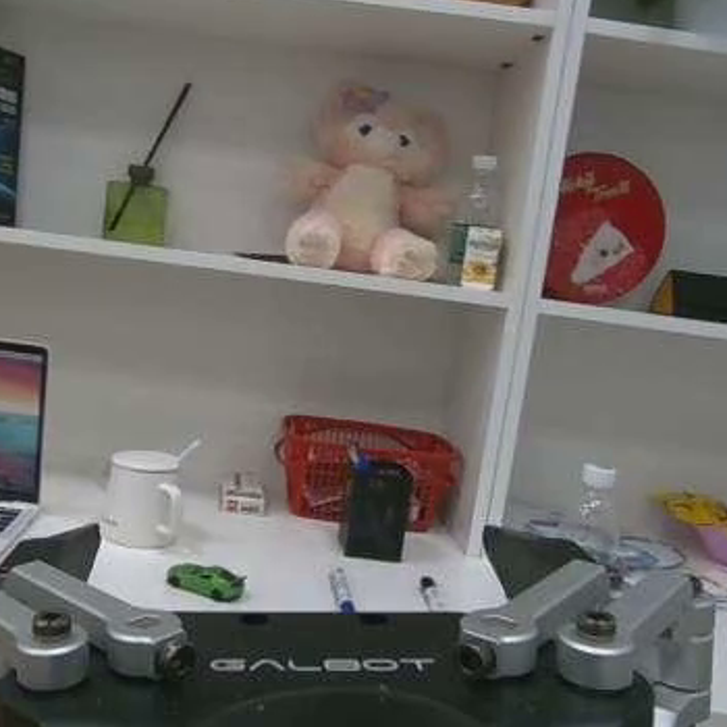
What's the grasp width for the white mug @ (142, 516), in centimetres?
9.0
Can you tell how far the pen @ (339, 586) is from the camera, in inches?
34.2
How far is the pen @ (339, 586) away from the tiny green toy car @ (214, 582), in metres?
0.150
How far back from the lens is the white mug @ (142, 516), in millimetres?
904
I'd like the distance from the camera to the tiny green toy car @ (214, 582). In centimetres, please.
79.9
